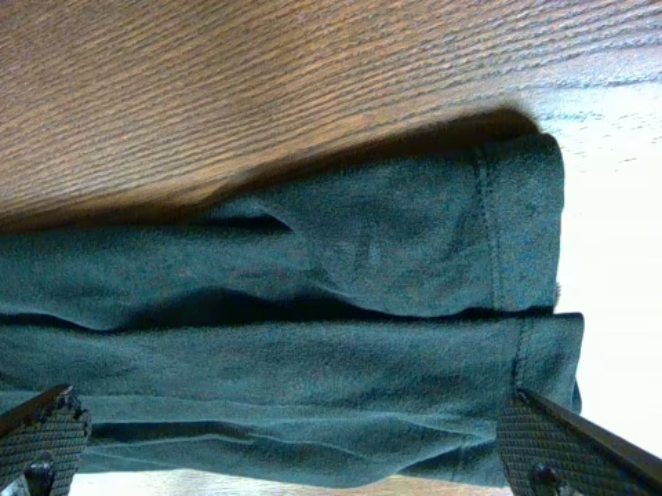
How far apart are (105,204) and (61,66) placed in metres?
0.06

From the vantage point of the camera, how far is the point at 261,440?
241 mm

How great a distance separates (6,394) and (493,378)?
24.3 centimetres

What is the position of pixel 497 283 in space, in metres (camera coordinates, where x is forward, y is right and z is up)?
(0.178, 0.063, -0.013)

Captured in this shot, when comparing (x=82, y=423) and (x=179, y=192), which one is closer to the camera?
(x=82, y=423)

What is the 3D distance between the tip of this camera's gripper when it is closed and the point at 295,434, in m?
0.16

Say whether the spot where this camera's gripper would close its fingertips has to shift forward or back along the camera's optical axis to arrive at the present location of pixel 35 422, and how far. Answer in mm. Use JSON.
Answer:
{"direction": "back", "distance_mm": 21}

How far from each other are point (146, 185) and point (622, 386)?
22.6 centimetres

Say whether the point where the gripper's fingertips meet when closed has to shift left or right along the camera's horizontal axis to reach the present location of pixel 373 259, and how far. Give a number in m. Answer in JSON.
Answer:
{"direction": "right", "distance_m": 0.025}

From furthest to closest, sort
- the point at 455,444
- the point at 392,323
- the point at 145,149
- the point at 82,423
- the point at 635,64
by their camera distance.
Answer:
the point at 455,444 → the point at 392,323 → the point at 145,149 → the point at 635,64 → the point at 82,423

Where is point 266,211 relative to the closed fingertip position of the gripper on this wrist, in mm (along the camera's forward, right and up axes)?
(78, -16, 49)

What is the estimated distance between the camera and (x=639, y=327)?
7.65 inches

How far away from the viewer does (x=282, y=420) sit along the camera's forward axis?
229 millimetres

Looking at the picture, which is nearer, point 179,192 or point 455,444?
point 179,192

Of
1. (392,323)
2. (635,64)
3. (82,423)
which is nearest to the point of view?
(82,423)

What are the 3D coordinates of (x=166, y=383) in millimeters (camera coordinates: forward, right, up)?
(209, -79, -65)

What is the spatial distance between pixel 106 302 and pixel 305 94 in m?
0.13

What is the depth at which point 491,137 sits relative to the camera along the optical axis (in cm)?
15.6

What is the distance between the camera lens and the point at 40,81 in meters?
0.15

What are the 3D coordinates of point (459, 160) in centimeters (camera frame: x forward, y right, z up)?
(15.4, 4.3, 2.9)

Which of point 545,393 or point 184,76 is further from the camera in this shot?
point 545,393

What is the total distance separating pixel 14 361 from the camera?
0.705 feet

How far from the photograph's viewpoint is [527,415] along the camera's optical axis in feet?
0.29

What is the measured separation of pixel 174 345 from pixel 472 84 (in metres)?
0.16

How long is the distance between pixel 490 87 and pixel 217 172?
9.9cm

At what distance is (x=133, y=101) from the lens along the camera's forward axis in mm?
155

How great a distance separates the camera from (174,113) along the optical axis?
157 millimetres
